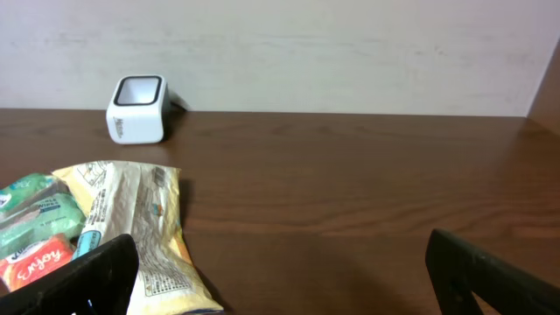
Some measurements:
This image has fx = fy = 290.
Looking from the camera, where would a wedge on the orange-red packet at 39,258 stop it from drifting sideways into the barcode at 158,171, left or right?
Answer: right
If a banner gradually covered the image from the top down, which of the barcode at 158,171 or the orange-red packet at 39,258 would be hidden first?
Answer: the barcode
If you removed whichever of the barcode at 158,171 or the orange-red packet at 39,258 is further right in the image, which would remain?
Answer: the orange-red packet
